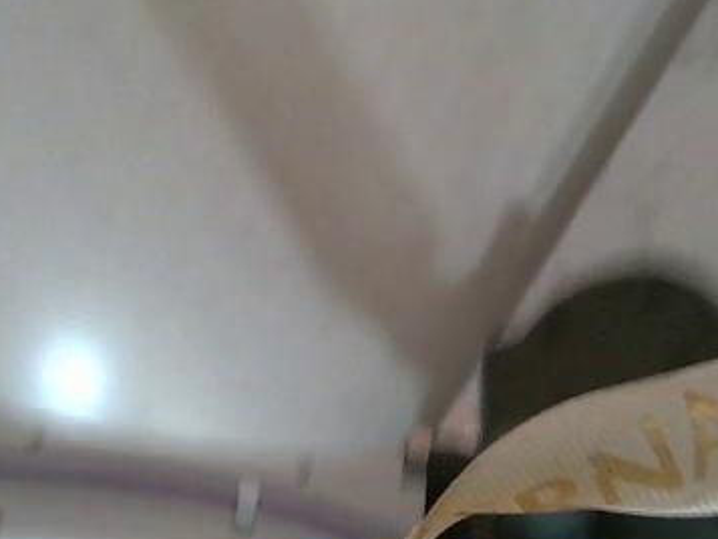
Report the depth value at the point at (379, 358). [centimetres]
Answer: ~76.2 centimetres
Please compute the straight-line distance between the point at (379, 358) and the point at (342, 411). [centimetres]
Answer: ~6.3 centimetres
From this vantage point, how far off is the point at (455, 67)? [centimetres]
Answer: ~69.7 centimetres
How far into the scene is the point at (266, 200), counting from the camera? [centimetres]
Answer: ~69.6 centimetres
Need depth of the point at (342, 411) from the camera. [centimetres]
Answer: ~77.0 centimetres
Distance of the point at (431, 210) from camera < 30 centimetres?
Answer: no
